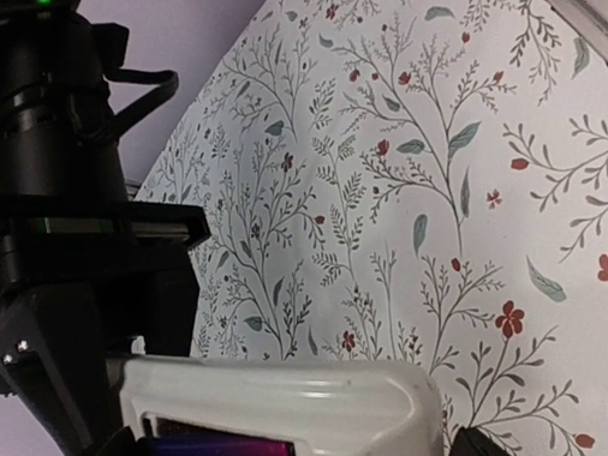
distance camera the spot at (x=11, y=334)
Relative to the camera, the spot at (x=11, y=334) sits at a depth of 10.4 cm.

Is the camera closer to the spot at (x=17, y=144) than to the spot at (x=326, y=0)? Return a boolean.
True

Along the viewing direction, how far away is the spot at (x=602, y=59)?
Along the camera's viewing axis, the spot at (x=602, y=59) is 17.5 cm out.

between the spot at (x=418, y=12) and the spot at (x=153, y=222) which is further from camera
Measured from the camera, the farther of the spot at (x=418, y=12) and the spot at (x=153, y=222) is the spot at (x=418, y=12).

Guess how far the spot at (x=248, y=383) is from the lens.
The spot at (x=248, y=383) lies at roughly 8.7 cm from the camera.

